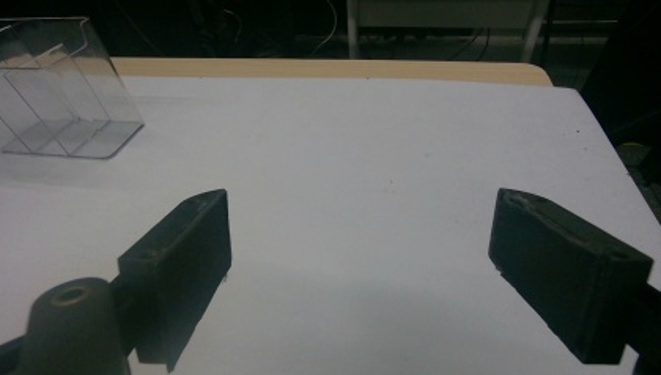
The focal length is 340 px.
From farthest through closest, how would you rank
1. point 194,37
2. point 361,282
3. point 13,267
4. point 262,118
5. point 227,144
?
point 194,37 > point 262,118 > point 227,144 > point 13,267 > point 361,282

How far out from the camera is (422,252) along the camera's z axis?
0.678ft

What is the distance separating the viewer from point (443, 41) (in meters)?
1.892

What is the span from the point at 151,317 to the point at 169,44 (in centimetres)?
160.5

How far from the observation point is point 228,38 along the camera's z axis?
178.7 cm

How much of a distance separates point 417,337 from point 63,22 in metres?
0.342

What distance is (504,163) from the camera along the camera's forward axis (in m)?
0.255

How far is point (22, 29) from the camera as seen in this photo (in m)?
0.282

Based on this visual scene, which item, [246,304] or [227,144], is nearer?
[246,304]

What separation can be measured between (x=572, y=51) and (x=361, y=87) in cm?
192.2

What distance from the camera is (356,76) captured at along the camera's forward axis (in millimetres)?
409

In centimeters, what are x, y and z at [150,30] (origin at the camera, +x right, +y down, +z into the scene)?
(-71.9, -62.5, 134.8)

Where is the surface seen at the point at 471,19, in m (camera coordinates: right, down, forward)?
(0.589, -0.702, 1.427)

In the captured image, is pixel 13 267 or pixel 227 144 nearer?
pixel 13 267

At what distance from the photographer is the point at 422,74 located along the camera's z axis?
0.400 meters

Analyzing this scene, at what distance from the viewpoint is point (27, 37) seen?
0.284 metres

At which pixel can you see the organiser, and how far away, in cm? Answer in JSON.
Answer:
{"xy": [63, 93], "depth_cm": 26.2}

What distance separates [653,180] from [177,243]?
150.7cm
